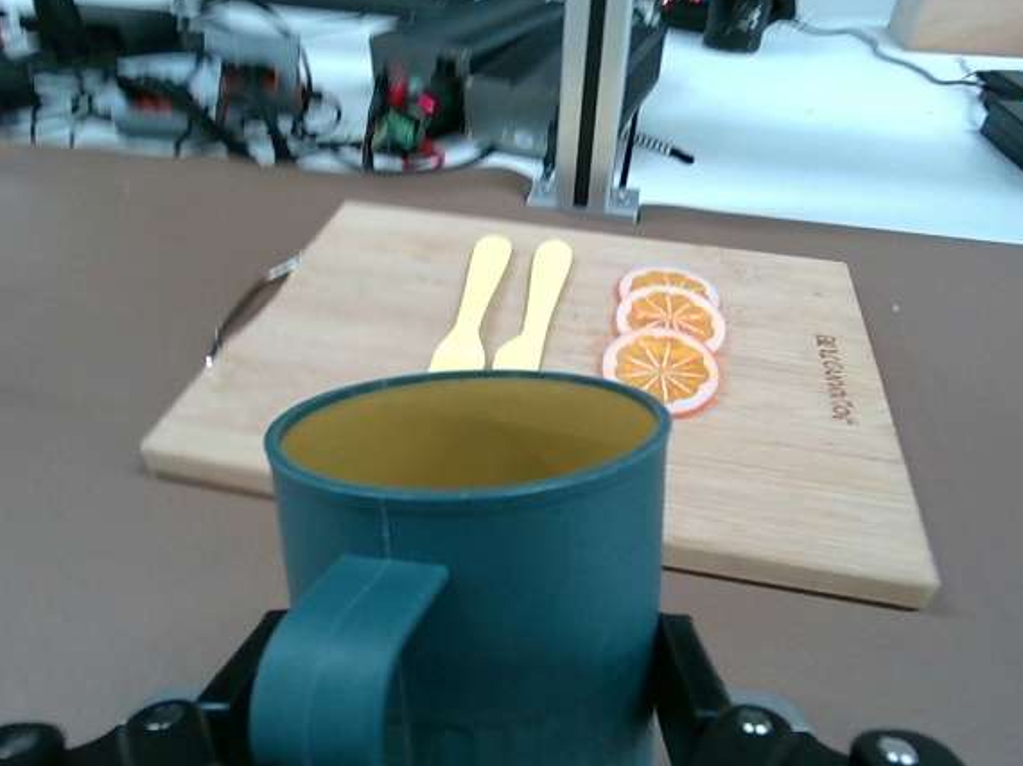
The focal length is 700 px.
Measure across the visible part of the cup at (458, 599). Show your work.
Real span ≈ 6.6 cm
Edges: (291, 591), (657, 610)
Apparent span = √((657 − 291)² + (610 − 591)²) = 366 px
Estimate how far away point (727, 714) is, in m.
0.113
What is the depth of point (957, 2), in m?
0.860
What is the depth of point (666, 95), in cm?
73.1
